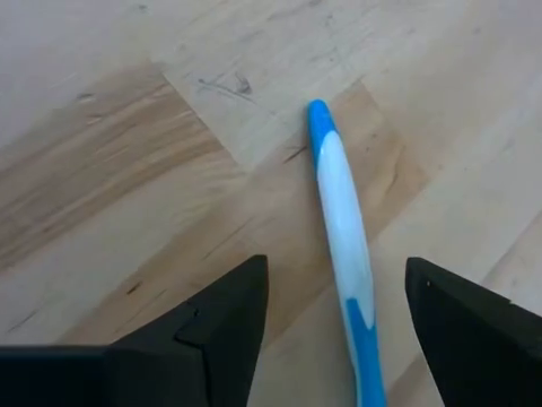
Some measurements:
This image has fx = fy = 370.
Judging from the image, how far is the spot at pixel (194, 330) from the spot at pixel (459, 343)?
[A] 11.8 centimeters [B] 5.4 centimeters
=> B
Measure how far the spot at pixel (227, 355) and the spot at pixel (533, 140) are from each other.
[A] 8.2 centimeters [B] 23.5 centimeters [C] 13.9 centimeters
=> C
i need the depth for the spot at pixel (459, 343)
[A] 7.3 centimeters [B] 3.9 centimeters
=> A
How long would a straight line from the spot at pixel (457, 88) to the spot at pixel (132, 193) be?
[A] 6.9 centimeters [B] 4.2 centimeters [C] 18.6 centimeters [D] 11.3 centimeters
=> D
